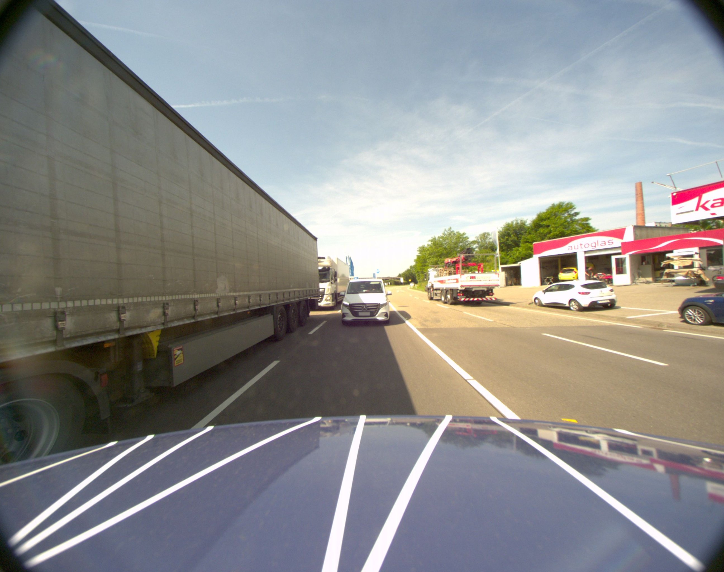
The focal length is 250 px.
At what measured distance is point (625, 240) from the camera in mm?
21148

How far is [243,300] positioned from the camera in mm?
5187

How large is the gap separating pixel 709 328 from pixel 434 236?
46.6 meters

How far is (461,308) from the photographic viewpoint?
1671 cm

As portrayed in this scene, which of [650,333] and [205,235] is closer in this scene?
[205,235]

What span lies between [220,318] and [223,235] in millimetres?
1466

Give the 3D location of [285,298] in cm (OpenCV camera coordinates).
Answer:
(-239, 30, 776)

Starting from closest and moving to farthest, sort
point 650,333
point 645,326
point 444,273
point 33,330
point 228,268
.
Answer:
point 33,330 → point 228,268 → point 650,333 → point 645,326 → point 444,273

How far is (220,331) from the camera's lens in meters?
5.33

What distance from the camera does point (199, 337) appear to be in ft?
15.4

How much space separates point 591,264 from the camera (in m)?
26.8

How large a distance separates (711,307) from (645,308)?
4.86 m

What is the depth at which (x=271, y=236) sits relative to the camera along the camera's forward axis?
22.4 feet

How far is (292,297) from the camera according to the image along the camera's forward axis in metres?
8.30

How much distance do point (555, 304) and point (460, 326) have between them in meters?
7.28

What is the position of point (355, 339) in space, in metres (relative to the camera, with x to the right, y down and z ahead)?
(-0.25, 1.58, 7.92)

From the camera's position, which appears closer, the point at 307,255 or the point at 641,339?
the point at 641,339

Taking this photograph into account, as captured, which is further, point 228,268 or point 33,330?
point 228,268

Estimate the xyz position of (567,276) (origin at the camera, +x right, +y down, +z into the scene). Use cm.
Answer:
(2089, -126, 2603)

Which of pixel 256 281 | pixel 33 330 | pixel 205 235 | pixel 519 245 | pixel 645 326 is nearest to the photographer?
pixel 33 330

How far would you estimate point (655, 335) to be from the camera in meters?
7.32

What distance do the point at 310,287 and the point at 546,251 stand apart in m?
27.2

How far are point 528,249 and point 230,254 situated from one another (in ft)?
140
